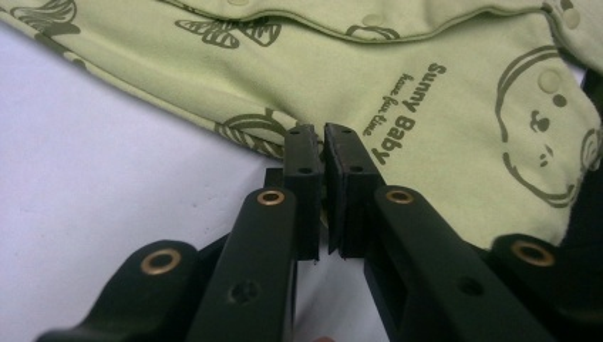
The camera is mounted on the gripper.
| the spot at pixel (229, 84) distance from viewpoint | 0.107 m. |
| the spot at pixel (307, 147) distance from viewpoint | 0.085 m. |
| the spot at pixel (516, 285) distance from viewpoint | 0.052 m. |
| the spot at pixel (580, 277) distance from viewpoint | 0.052 m. |
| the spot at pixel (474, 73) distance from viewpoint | 0.124 m. |
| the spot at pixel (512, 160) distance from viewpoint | 0.106 m. |
